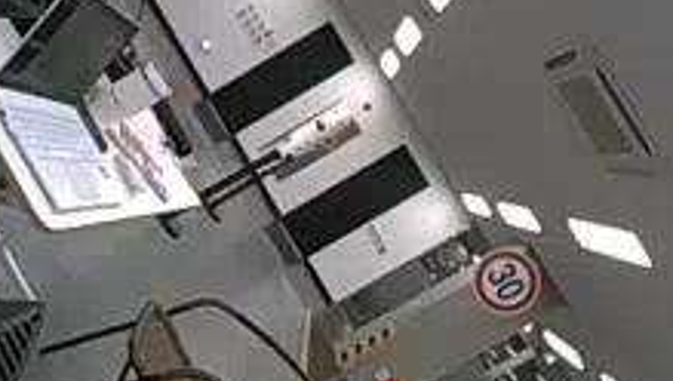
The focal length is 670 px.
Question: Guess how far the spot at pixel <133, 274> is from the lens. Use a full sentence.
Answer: The spot at pixel <133, 274> sits 11.1 ft from the camera.

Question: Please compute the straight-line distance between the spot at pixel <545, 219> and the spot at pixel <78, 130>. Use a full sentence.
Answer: Taking depth into account, the spot at pixel <545, 219> and the spot at pixel <78, 130> are 19.1 ft apart.

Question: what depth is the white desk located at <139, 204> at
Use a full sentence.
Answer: The distance between the lens and the white desk located at <139, 204> is 4.9 ft.

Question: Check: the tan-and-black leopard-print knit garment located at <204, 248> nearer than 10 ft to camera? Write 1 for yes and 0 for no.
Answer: I can't see the tan-and-black leopard-print knit garment here.

